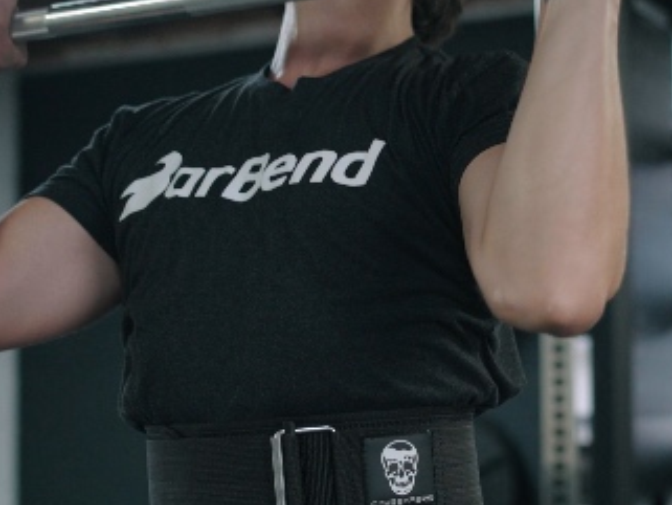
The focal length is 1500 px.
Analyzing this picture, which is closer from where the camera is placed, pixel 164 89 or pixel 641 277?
pixel 641 277

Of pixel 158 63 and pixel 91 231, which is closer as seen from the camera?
pixel 91 231

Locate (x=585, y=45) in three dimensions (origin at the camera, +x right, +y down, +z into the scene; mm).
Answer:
(209, -174, 1247)

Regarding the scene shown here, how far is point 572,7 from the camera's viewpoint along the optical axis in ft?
4.16

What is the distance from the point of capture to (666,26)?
11.3ft

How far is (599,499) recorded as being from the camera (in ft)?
10.0

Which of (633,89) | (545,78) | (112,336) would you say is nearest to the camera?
(545,78)

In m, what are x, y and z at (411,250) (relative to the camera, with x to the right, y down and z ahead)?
(0.07, 0.00, 1.40)

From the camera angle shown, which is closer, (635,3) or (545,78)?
(545,78)

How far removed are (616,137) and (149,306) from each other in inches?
19.6

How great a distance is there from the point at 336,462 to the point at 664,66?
2.25 metres

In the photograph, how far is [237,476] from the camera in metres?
1.40

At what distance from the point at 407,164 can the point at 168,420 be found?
13.3 inches

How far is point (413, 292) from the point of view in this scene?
1394 mm

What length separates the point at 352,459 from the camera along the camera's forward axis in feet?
4.47

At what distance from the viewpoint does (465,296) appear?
1415mm

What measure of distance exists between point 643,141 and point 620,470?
712 mm

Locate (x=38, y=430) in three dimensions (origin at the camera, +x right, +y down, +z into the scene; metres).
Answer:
(-0.91, 0.55, 4.71)

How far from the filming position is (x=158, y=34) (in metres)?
4.57

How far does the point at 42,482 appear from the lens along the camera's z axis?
4.68 m

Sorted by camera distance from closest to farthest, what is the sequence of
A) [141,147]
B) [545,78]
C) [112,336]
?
[545,78]
[141,147]
[112,336]

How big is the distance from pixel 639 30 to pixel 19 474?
2.52 meters

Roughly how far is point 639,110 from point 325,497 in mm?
2017
